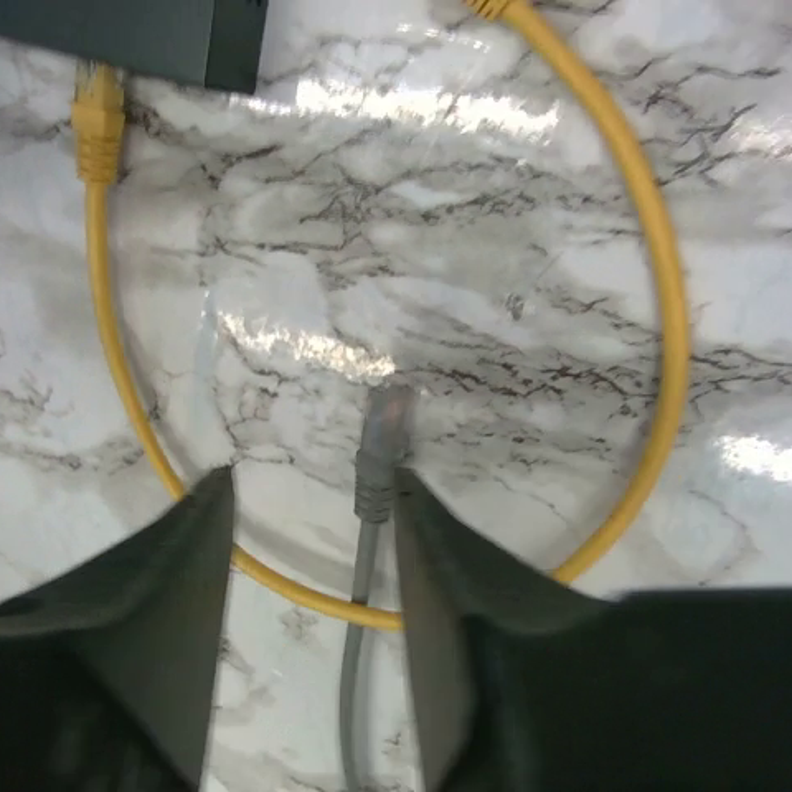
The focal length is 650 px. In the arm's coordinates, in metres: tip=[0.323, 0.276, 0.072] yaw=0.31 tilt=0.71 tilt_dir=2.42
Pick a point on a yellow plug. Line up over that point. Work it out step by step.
Yellow plug: at (98, 119)
Spot straight below the gripper: (391, 418)
Error right in the picture ≈ -0.083 m
Error up in the picture ≈ 0.088 m
Picture right, in the arm's axes = (cos(yaw), sin(yaw)) = (cos(0.31), sin(0.31)) = (0.952, 0.305)
Picture up, in the arm's axes = (-sin(yaw), cos(yaw)) = (-0.305, 0.952)
Move = error right · picture right + error up · picture up = -0.083 · (0.952, 0.305) + 0.088 · (-0.305, 0.952) = (-0.106, 0.058) m
New position = tip + move = (0.323, 0.276) + (-0.106, 0.058) = (0.217, 0.334) m
Distance to move = √((-0.106)² + 0.058²) = 0.121 m
Already lined up (within 0.02 m)? 0.121 ≥ 0.02, so no
